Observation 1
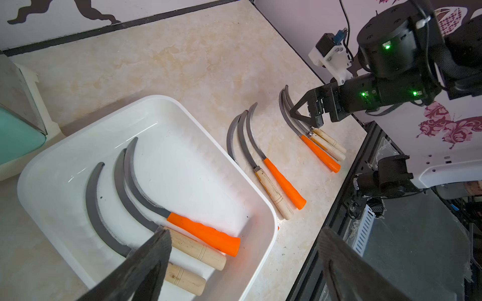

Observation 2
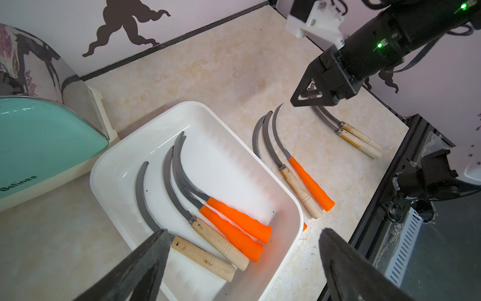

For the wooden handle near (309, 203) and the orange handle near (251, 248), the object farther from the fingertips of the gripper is the wooden handle.
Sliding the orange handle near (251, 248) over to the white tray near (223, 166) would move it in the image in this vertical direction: up.
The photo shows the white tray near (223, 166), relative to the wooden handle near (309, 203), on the left.
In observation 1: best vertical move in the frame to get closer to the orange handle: down
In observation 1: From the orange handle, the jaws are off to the right as seen in the photo.
